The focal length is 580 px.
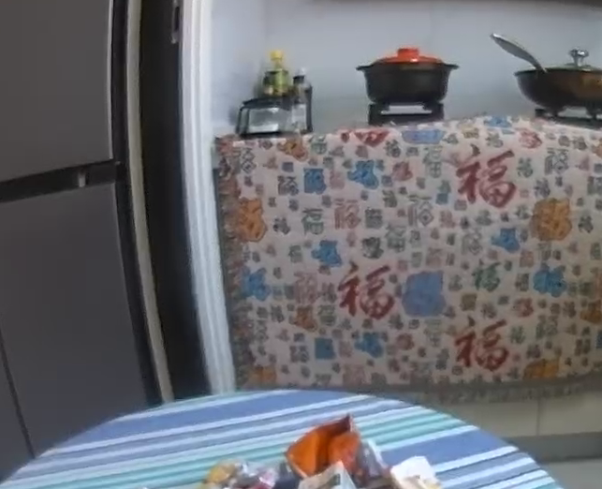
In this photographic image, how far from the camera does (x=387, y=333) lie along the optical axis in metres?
1.194

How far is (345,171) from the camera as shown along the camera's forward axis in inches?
45.09

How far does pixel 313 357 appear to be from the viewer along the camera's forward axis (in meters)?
1.238

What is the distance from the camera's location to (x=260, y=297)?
1.234 m

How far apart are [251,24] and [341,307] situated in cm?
82.6

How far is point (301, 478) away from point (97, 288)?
887 mm

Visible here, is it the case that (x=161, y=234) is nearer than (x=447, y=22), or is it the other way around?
(x=161, y=234)

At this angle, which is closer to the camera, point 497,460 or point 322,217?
point 497,460

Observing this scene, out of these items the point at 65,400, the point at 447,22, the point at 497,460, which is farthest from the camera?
the point at 447,22

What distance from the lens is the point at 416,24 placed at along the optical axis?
1620mm

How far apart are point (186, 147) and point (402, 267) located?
50.2 centimetres

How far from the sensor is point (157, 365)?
1261 mm

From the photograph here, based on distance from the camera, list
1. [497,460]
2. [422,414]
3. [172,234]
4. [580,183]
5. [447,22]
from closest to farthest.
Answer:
1. [497,460]
2. [422,414]
3. [580,183]
4. [172,234]
5. [447,22]

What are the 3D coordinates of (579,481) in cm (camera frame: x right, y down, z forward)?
(63.1, 54.6, 114.4)

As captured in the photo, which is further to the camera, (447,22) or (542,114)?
(447,22)

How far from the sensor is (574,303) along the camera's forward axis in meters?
1.105

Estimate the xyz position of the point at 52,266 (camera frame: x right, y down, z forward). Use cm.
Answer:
(-58.9, 2.6, 127.7)

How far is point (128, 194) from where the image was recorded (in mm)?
1209

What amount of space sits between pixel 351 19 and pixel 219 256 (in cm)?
86.5

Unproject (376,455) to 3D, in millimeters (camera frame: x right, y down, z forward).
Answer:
(70, 205, 537)

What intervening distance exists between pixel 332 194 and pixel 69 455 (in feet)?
2.313

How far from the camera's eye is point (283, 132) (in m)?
1.300

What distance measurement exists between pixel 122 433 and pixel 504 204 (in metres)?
0.808
